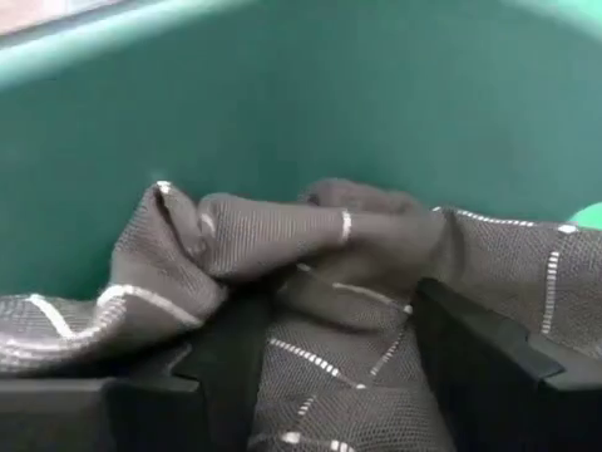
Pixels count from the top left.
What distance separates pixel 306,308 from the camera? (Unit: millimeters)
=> Maybe 96 mm.
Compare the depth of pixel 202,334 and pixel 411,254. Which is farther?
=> The farther one is pixel 411,254.
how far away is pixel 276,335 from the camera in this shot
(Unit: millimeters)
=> It's roughly 96 mm from the lens.
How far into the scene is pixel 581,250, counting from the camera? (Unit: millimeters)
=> Depth: 84 mm.
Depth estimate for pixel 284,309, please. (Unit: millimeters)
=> Around 99 mm.
